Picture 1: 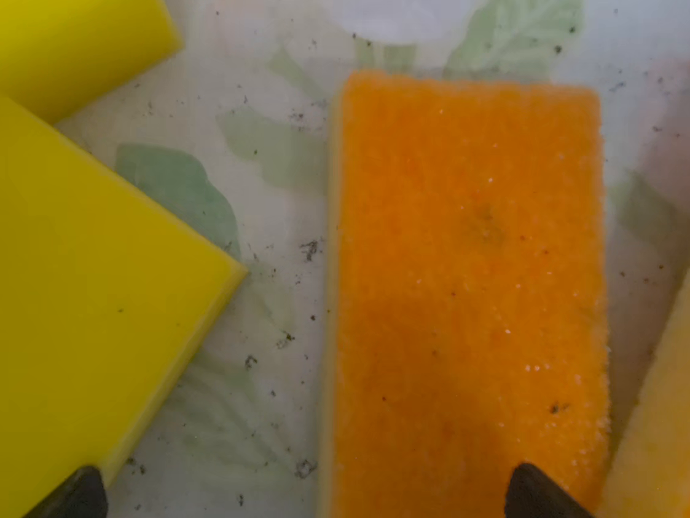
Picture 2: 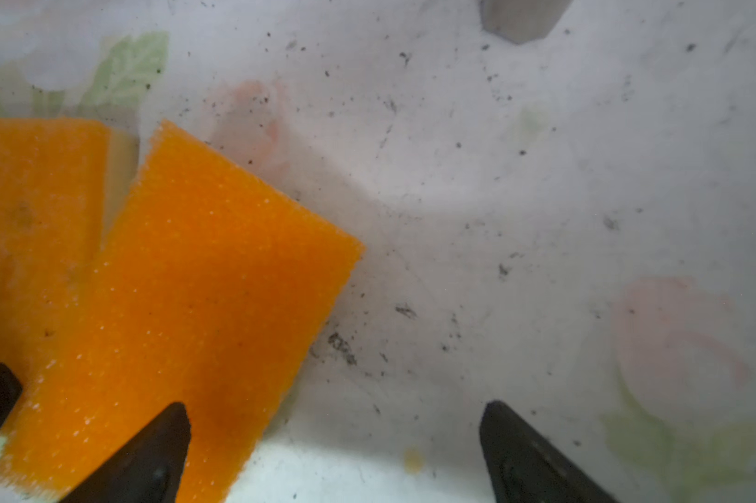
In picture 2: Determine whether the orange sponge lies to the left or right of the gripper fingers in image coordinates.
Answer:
left
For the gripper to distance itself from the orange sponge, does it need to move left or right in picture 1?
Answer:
left
